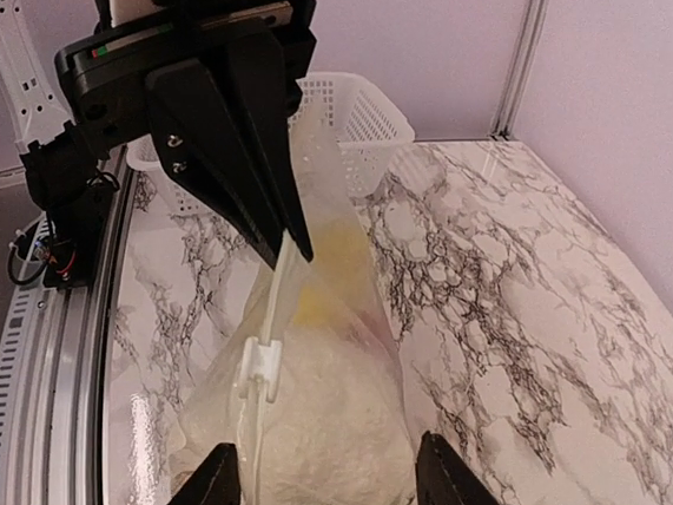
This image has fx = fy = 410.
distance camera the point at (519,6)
0.630 m
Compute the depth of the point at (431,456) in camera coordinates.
0.082 m
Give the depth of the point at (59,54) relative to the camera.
0.103 m
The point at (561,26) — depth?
0.585 m
